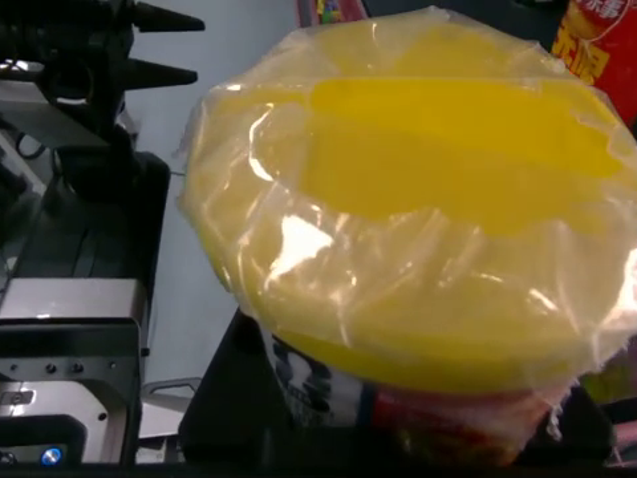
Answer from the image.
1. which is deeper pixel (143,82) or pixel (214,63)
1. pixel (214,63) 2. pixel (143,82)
1
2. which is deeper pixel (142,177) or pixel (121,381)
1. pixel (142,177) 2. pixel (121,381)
1
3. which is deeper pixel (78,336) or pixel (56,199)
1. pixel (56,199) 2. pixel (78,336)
1
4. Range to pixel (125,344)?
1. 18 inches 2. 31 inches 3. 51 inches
1
